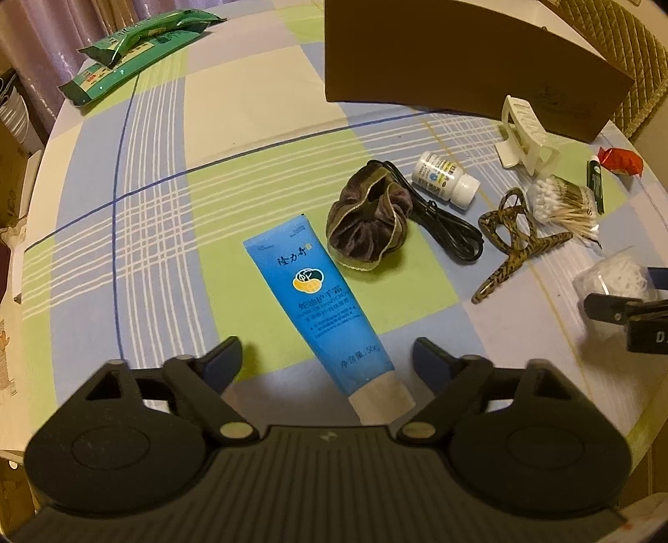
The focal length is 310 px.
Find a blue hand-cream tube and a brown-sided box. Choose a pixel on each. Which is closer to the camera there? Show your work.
Blue hand-cream tube: at (312, 291), depth ≈ 17.0 cm
Brown-sided box: at (458, 55), depth ≈ 20.0 cm
Depths: 17.0 < 20.0
Answer: blue hand-cream tube
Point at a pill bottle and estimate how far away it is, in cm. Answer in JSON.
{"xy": [439, 176], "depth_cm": 19.8}
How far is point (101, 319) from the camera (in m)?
0.172
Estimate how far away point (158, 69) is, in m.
0.300
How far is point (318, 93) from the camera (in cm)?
26.7
